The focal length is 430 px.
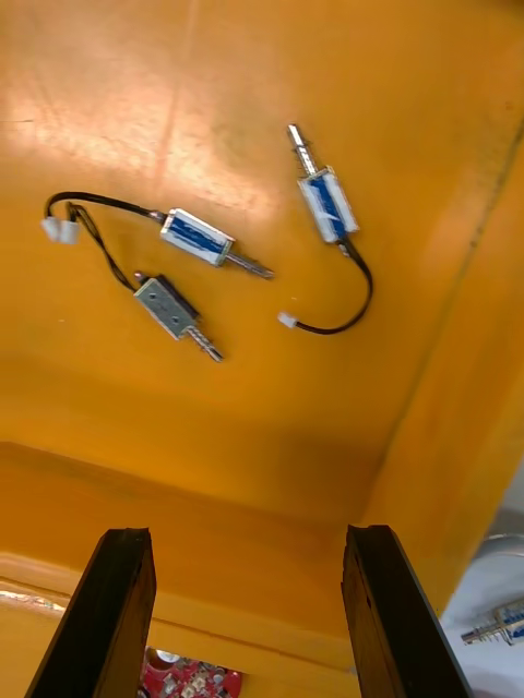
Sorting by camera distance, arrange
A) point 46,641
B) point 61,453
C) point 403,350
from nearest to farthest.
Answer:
point 403,350, point 61,453, point 46,641

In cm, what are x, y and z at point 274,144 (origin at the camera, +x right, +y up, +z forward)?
(1.0, 8.8, 19.4)

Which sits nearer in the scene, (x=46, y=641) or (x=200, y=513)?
(x=200, y=513)

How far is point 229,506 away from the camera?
0.806 feet

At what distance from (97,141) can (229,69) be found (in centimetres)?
6.8

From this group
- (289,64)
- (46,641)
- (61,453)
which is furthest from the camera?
(46,641)

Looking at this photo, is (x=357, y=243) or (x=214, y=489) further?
(x=214, y=489)

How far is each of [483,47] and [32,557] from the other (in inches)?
11.54

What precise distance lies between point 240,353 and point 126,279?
0.07 metres

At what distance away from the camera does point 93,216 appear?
0.21m

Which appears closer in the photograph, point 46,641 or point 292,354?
point 292,354

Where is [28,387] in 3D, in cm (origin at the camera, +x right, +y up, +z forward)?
(-12.1, -2.7, 23.3)

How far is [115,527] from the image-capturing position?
0.21m

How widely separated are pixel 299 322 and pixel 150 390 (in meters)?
0.09

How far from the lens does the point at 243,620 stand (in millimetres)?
188

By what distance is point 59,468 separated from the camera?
23.6 cm

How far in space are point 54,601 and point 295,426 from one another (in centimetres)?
13.8

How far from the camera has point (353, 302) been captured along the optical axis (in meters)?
0.21

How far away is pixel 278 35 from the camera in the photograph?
0.599ft

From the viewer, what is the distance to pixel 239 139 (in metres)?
0.19

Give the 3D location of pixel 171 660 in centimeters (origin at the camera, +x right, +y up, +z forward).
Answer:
(-5.1, -20.4, 26.9)

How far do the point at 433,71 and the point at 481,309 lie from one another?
105 millimetres

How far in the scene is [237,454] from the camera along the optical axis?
238 mm
